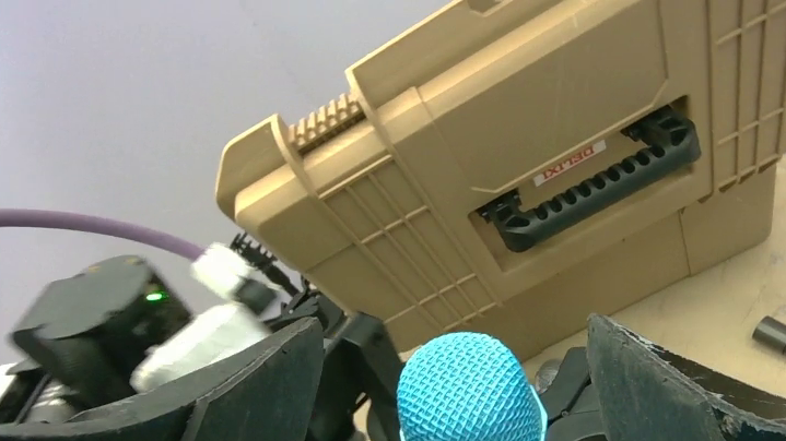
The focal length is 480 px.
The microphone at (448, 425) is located 4 cm from the end effector's fingertips.
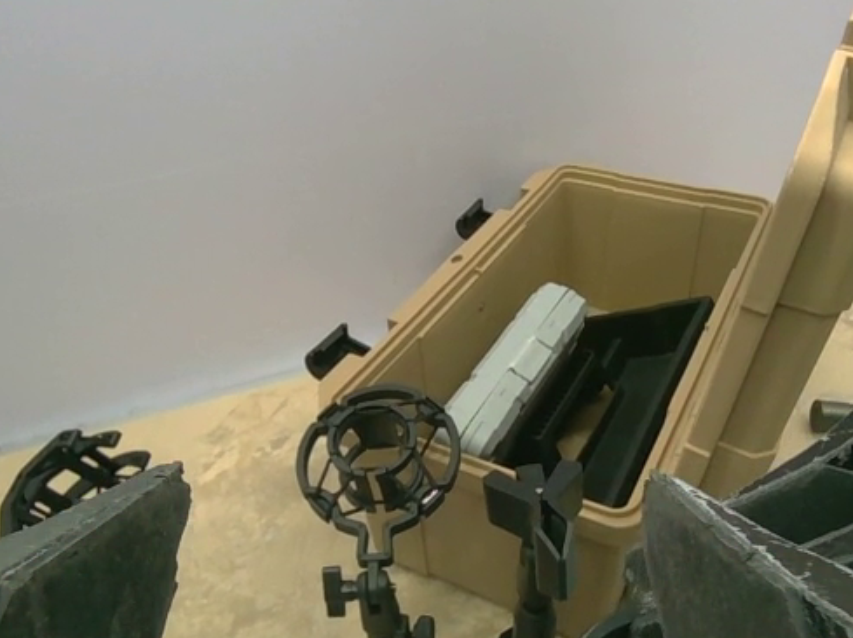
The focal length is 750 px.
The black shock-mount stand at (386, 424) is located 30 cm from the end effector's fingertips.
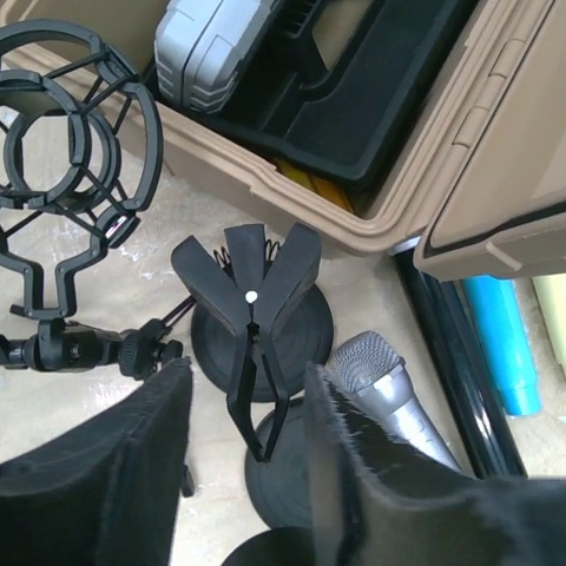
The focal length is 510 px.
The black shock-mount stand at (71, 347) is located 10 cm from the end effector's fingertips.
